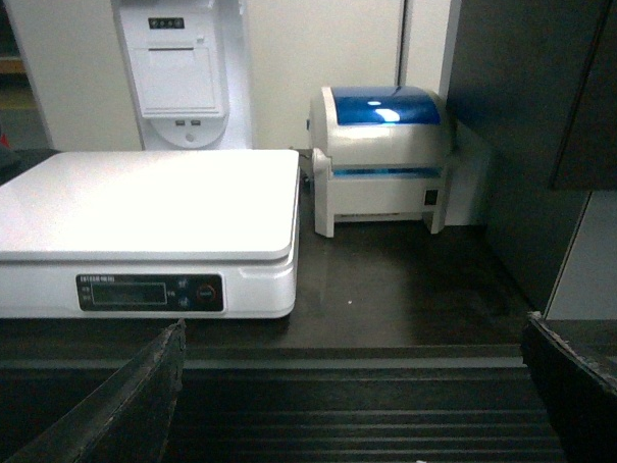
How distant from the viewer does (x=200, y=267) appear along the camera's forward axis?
0.361m

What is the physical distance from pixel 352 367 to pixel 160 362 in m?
0.329

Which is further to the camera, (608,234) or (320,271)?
(320,271)

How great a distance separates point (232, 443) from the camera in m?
0.416

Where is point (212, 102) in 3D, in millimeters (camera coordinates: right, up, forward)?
(-139, 189, 611)

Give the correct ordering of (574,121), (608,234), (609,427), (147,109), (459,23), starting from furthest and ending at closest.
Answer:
(147,109) → (459,23) → (608,234) → (574,121) → (609,427)

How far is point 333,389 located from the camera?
0.395 m

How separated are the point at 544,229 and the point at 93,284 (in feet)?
1.388

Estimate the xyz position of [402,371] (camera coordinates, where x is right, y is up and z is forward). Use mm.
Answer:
(90, -134, 391)

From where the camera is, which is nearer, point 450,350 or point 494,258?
point 450,350

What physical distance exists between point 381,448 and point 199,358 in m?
0.212

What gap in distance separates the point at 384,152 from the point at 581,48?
0.257m

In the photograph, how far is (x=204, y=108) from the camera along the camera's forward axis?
2.019 feet

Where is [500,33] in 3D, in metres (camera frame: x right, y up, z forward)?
(0.165, 0.171, 0.359)

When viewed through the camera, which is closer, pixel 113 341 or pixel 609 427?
pixel 609 427

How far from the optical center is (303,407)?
0.401m

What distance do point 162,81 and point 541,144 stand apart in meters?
0.502

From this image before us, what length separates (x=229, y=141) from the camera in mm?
675

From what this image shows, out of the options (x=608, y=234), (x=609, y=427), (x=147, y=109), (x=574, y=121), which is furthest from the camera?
(x=147, y=109)

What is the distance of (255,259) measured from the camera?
0.364m

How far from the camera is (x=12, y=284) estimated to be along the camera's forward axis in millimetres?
369

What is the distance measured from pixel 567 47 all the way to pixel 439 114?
0.779 feet

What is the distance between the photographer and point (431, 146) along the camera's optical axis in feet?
1.623
